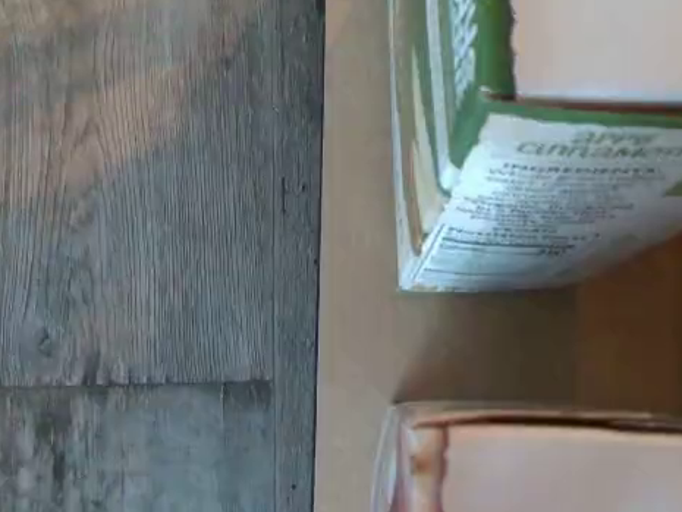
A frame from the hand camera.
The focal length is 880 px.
depth check: pixel (x=408, y=322) beyond pixel (x=12, y=319)? (Y/N) -> N
farther from camera: pixel (x=543, y=134) than pixel (x=295, y=333)? (Y/N) -> N
Range to pixel (x=232, y=99) in meters? -> Roughly 0.417 meters
Please report the distance between the lens and pixel (x=286, y=473). In meters, please. -> Roughly 0.385 meters
From where this photo was taken, how far away is pixel (x=71, y=16) in meters? -> Roughly 0.428 meters
